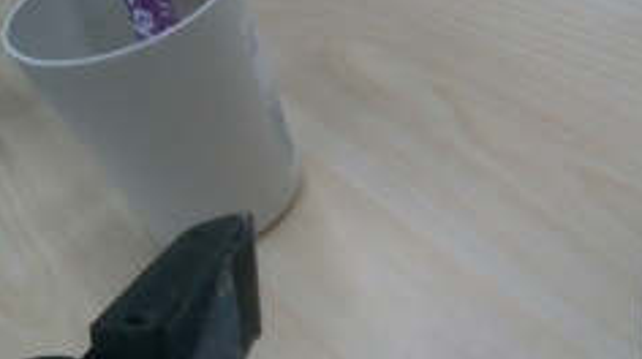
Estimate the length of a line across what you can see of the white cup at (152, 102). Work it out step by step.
Physical size ≈ 6.7 cm
Edge pixels: (71, 130), (264, 64)
Size in the image = √((264 - 71)² + (130 - 64)²) = 204 px
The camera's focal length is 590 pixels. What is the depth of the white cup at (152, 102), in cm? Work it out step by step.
Depth = focal length · physical size / size in the image = 590 · 6.7 / 204 = 19.4 cm
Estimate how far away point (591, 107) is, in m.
0.266
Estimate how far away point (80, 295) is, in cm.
24.1
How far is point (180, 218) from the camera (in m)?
0.229
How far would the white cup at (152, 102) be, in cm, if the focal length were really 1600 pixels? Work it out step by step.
Depth = focal length · physical size / size in the image = 1600 · 6.7 / 204 = 52.5 cm
